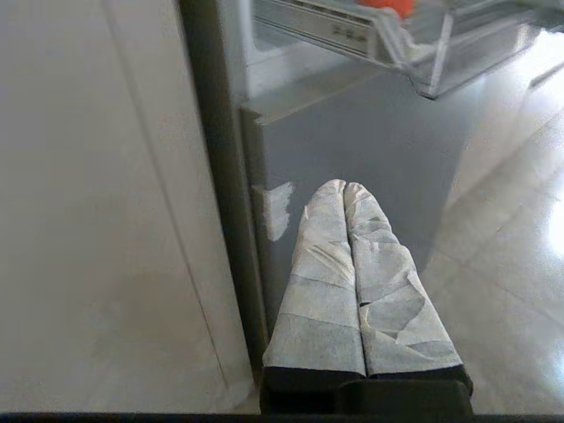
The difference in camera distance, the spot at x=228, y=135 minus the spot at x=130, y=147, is 7.4cm.
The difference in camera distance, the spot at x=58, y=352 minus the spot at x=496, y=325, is -65.9cm.
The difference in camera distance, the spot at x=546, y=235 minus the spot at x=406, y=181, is 60.6cm.
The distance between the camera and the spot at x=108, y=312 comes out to 54.2cm.
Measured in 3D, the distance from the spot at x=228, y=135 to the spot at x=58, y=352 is 36.3cm.
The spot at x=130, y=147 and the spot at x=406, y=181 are 58.9cm apart.
